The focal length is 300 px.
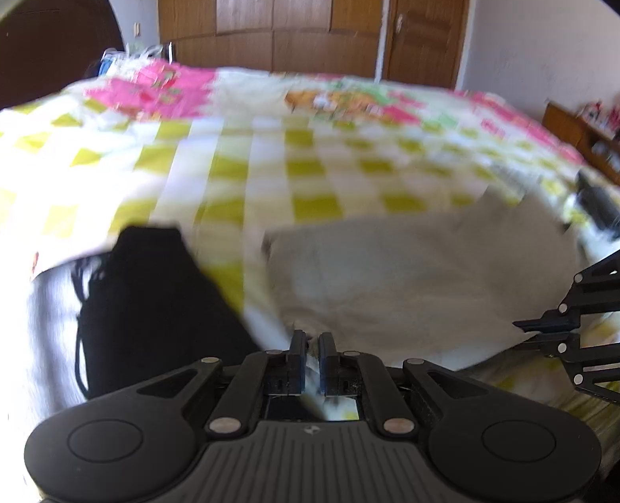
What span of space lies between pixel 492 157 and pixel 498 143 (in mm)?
159

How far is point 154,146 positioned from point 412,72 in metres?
3.10

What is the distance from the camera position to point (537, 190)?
0.47 meters

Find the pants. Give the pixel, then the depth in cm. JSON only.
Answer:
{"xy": [408, 271], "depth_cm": 22.0}

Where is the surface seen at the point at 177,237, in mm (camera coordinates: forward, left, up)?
(270, 130, 15)

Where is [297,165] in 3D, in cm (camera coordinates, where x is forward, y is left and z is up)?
(43.7, 1.9, 13.0)

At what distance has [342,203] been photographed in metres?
0.36

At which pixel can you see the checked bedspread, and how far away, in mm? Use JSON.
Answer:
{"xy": [269, 161], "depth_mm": 443}

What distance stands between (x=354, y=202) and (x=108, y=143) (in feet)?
1.25

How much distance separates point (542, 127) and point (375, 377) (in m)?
2.19

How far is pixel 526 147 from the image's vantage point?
0.66 metres

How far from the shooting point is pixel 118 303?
7.39 inches

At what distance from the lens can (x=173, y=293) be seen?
0.696ft

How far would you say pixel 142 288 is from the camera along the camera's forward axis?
0.20 meters

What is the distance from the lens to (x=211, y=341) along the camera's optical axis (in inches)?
7.58

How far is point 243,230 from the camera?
0.31m

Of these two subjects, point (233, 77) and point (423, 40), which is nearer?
point (233, 77)

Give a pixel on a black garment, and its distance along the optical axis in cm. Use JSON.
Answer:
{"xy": [150, 292], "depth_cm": 20.5}

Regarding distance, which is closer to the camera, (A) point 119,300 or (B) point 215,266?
(A) point 119,300

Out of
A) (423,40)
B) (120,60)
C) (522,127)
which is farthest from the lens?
(423,40)
